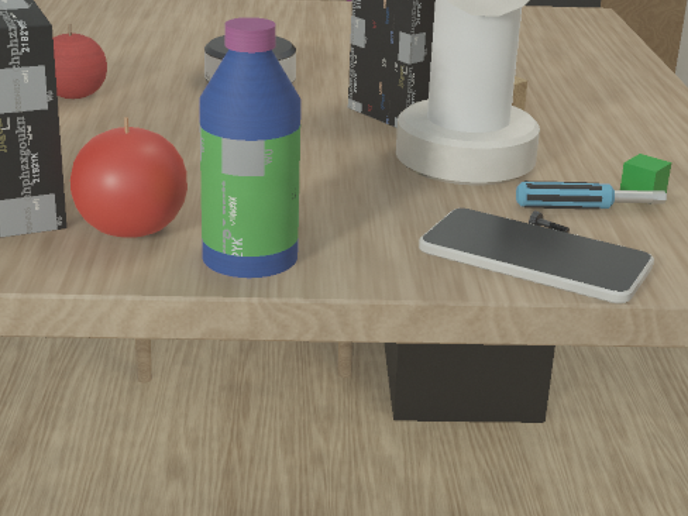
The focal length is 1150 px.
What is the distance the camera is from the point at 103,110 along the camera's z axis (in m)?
0.98

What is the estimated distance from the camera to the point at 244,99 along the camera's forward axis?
0.67 meters

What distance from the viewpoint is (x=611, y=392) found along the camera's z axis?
2186mm

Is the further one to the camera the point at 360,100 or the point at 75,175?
the point at 360,100

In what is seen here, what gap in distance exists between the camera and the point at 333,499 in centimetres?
187.0

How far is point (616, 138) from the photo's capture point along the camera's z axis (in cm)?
96.4

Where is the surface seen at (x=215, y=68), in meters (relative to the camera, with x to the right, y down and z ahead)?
(-0.117, -0.171, 1.033)

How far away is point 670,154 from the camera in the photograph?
936 mm

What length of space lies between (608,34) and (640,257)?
0.58m

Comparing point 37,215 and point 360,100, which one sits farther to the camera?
point 360,100

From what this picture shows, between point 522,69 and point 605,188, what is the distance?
340 millimetres

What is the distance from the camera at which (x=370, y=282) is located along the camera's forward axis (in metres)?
0.71

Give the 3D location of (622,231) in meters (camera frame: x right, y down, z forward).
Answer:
(0.193, -0.018, 0.796)

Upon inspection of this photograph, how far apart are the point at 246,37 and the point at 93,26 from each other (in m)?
0.61

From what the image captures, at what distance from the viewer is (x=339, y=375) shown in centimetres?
220.2

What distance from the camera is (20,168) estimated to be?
73.7cm

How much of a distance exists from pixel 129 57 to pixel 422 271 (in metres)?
0.51

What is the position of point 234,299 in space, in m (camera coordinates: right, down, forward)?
(-0.066, 0.025, 0.691)

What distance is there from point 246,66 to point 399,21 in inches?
11.45

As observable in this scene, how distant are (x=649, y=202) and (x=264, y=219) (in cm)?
29.8
